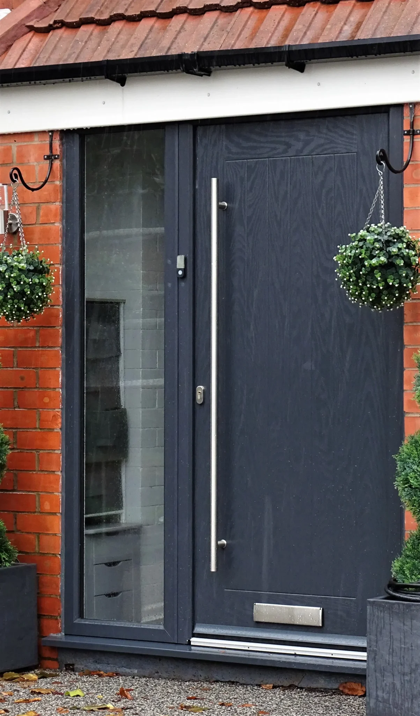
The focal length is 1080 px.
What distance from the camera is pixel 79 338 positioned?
5645 mm

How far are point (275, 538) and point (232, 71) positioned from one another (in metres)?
2.28

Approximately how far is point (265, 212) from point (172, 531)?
65.4 inches

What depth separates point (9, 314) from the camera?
534cm

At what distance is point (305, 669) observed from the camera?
16.6ft

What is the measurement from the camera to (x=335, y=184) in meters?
5.16

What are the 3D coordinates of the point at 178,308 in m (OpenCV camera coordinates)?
(-0.16, -0.25, 5.44)

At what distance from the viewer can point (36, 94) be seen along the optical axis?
5680 millimetres

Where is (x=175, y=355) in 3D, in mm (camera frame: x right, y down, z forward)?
(-175, -15, 5441)

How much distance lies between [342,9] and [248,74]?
20.9 inches

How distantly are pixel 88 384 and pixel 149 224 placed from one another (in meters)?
0.90

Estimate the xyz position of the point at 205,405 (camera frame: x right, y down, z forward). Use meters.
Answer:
(-0.02, 0.24, 5.38)

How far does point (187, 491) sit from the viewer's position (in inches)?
212

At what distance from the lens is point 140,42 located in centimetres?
543

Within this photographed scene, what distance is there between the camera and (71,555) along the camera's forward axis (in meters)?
5.62

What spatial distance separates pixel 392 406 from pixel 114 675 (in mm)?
1971

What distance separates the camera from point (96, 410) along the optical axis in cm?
566

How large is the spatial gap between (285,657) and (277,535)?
0.57 m
